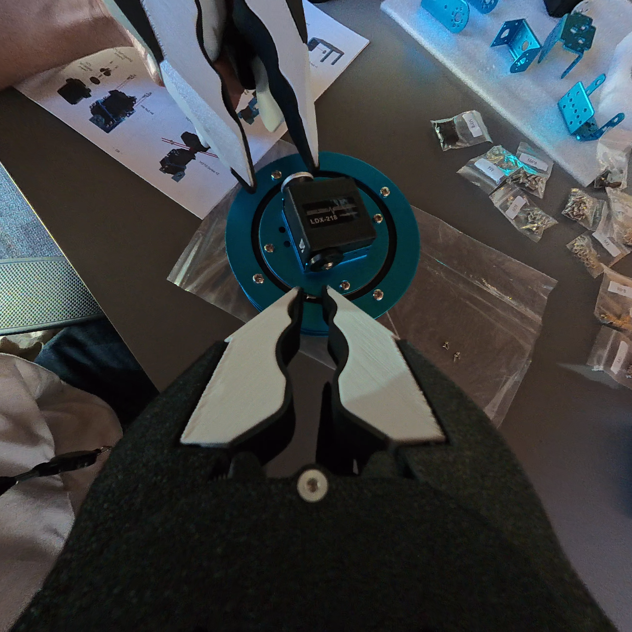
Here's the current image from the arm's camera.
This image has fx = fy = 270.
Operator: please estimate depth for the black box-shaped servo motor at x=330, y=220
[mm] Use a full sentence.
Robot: The black box-shaped servo motor at x=330, y=220 appears at a camera distance of 140 mm.
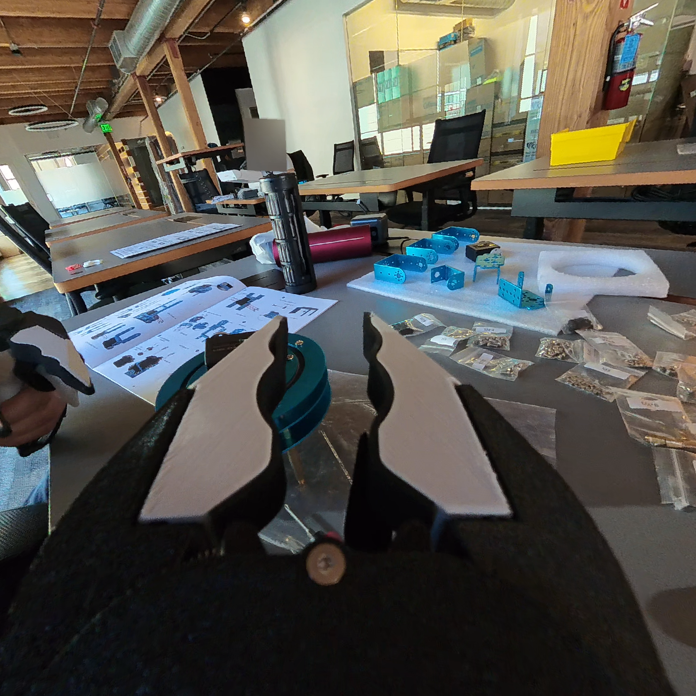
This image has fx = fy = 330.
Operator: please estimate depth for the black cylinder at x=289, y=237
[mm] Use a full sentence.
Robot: The black cylinder at x=289, y=237 appears at a camera distance of 519 mm.
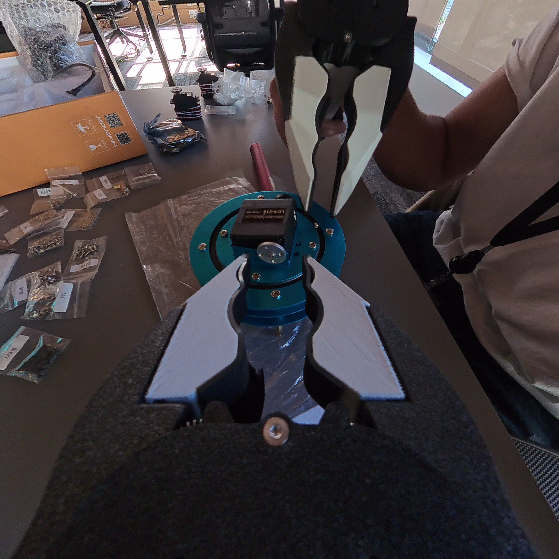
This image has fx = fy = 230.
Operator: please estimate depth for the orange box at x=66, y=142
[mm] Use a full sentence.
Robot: The orange box at x=66, y=142 appears at a camera distance of 330 mm.
